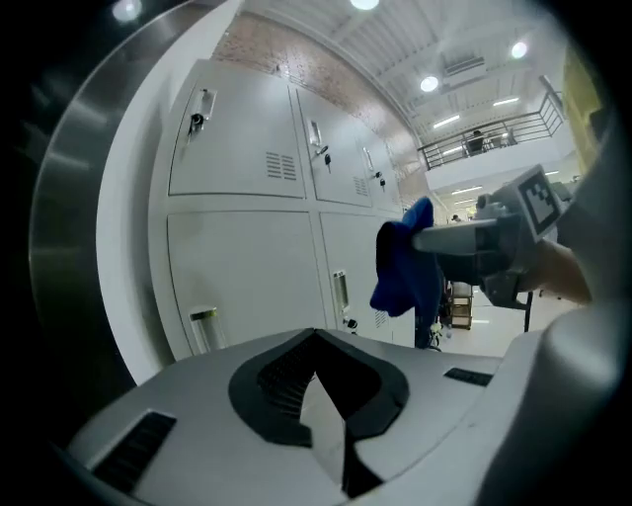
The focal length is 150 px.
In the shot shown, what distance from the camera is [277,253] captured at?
270 mm

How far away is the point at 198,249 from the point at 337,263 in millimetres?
285

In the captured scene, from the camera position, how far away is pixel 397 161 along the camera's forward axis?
6.897 ft

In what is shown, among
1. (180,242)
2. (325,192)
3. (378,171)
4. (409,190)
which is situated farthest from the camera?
(409,190)

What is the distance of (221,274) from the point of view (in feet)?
0.68

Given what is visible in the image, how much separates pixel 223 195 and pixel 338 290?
1.023 feet

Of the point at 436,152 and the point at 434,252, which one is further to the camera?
the point at 436,152

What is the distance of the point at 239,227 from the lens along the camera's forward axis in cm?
23.1

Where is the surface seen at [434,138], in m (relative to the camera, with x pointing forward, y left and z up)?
(4.058, -4.602, 4.440)

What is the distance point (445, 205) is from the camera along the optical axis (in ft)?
15.59

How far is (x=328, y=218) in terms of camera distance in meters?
0.36

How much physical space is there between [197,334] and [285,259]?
0.638ft

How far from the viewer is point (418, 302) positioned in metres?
0.16

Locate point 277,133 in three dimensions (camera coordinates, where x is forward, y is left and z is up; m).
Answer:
(0.290, 0.091, 0.278)

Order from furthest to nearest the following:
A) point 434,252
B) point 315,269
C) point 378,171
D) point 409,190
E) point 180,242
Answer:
point 409,190
point 378,171
point 315,269
point 180,242
point 434,252

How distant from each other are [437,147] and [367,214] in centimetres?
647.9

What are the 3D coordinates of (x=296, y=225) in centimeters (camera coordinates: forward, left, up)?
(30.0, 4.1, 5.5)

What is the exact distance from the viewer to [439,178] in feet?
12.34

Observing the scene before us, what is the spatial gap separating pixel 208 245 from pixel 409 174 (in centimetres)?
335.4

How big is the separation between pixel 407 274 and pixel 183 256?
0.991 ft

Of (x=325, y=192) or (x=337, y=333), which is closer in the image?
(x=337, y=333)

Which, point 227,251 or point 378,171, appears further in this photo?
point 378,171

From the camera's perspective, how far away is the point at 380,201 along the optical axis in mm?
549
